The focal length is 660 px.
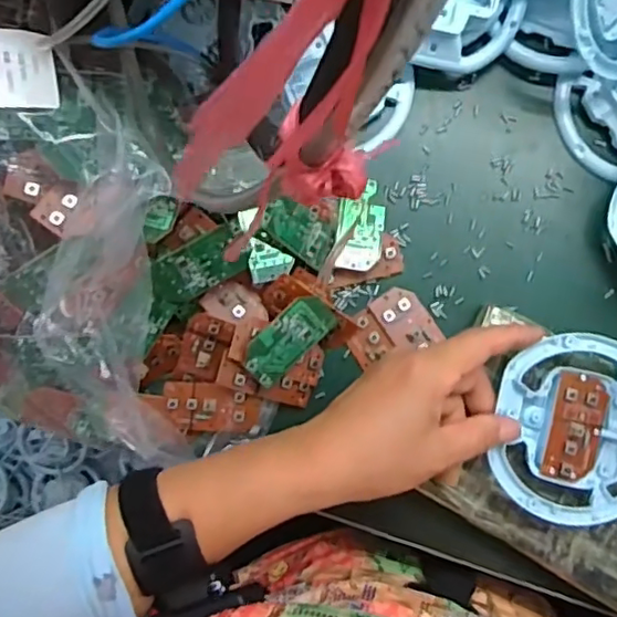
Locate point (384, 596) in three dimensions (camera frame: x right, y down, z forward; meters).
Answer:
(0.045, 0.170, 0.388)

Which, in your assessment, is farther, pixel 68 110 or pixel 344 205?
pixel 344 205

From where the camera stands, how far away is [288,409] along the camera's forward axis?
0.415 metres

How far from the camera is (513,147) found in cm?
42.1

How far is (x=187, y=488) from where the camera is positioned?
1.132 ft

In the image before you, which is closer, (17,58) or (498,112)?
(17,58)

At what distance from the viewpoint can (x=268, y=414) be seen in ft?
1.352

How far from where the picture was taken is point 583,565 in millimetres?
389

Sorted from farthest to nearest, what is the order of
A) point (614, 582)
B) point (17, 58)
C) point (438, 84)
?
point (438, 84) > point (614, 582) > point (17, 58)

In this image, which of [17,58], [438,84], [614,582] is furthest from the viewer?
[438,84]

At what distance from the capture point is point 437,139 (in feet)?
1.384

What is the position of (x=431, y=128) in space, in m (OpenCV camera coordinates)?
(0.079, -0.115, 0.422)

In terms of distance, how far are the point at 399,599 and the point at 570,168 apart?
0.935ft

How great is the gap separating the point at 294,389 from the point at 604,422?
0.182 m

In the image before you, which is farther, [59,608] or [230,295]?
[230,295]

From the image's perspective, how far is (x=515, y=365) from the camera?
374 mm

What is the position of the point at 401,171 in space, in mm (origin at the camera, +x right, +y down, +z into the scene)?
(60, -87, 420)

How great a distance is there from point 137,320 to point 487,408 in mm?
209

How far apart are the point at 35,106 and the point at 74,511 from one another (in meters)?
0.210

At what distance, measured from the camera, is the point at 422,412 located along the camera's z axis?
1.081ft

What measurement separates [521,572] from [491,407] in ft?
0.383

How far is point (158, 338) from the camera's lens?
39.8 cm

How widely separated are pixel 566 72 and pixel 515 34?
0.129 feet
